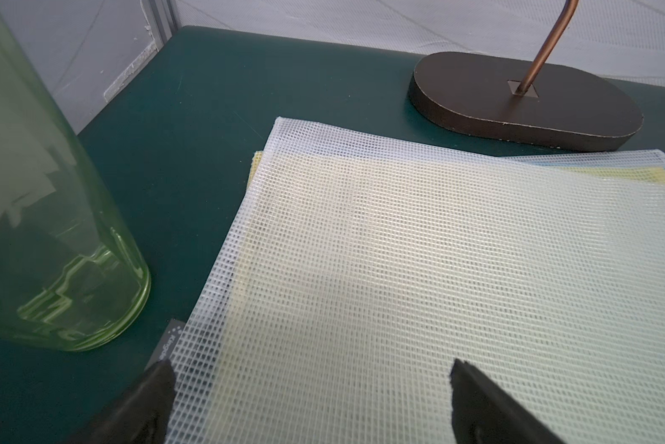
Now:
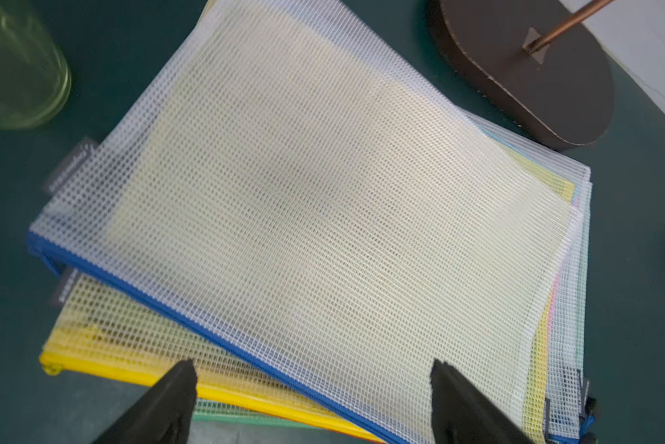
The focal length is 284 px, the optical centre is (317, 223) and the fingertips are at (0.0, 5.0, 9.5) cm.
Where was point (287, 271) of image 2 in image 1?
[409, 387]
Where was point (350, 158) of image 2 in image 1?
[426, 238]
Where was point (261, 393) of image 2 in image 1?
out of view
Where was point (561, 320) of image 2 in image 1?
out of view
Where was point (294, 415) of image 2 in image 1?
out of view
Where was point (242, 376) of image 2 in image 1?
out of view
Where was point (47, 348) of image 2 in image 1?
out of view
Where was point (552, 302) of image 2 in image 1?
out of view
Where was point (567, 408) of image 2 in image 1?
out of view
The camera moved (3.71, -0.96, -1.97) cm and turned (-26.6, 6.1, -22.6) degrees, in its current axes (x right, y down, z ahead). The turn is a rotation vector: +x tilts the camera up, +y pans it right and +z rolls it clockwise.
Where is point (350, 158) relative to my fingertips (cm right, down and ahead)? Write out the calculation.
In image 1: (426, 238)
Lens distortion: small
Corrected for the turn = (426, 238) rotated by (26.6, -6.1, 22.6) degrees = (410, 142)
Disparity in x = 410 - 350 = 60 px
Pixels from centre = 410 - 317 = 93 px
Depth = (focal length · move right - pixels from centre · move ahead) / disparity = (284 · 3.71 - 93 · (-1.97)) / 60 = (1053.64 - (-183.21)) / 60 = 1236.85 / 60 = 20.6 cm
Right of the camera ≈ 2.4 cm
Down from the camera ≈ -4.4 cm
Offset = (right, down, depth) - fingertips = (2.4, -4.4, 20.6) - (0.0, 5.0, 9.5) = (2.4, -9.4, 11.1) cm
Would closing now pinch that exact spot? no
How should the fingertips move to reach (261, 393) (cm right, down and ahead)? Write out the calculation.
In image 1: out of view, so can't triangulate
Depth by eye ≈ 16.4 cm
Right of the camera ≈ -3.2 cm
Down from the camera ≈ 9.2 cm
Offset = (right, down, depth) - fingertips = (-3.2, 9.2, 16.4) - (0.0, 5.0, 9.5) = (-3.2, 4.2, 6.9) cm
Would closing now pinch that exact spot? no
